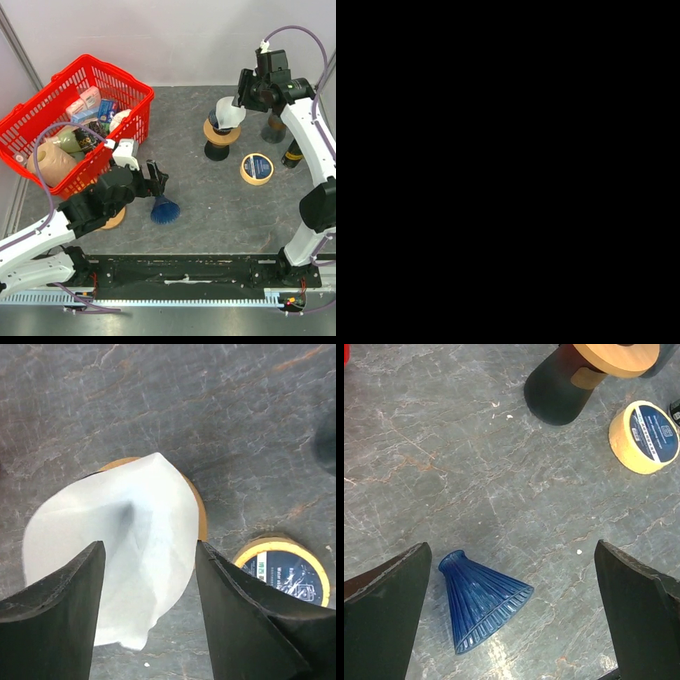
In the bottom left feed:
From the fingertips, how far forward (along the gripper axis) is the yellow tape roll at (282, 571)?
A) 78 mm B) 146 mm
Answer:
A)
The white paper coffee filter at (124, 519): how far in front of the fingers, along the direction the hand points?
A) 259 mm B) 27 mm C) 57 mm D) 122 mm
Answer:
B)
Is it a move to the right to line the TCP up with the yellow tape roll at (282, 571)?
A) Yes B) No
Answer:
A)
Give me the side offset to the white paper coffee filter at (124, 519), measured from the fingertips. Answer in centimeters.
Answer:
Left: 1.5 cm.
